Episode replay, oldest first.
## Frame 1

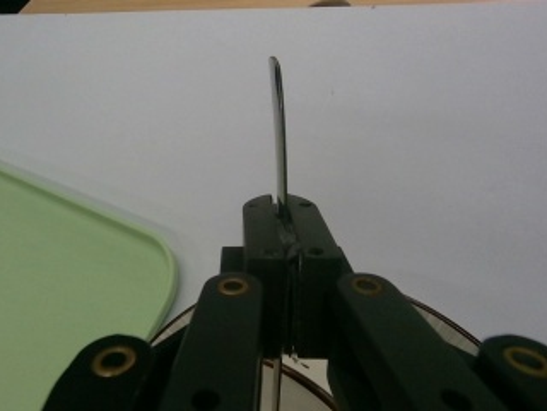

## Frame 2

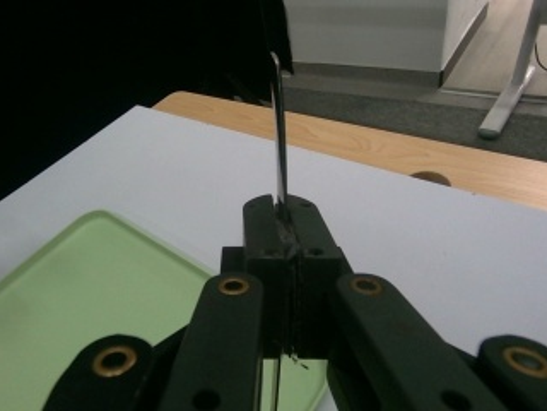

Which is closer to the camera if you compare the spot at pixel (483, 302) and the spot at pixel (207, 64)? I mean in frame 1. the spot at pixel (483, 302)
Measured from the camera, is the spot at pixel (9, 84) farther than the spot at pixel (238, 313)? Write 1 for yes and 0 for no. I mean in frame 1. 1
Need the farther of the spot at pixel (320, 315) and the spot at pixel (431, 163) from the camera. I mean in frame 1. the spot at pixel (431, 163)
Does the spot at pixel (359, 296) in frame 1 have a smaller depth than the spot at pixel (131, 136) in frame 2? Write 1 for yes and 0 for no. 1
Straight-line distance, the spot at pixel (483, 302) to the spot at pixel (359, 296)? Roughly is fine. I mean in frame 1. 130 millimetres
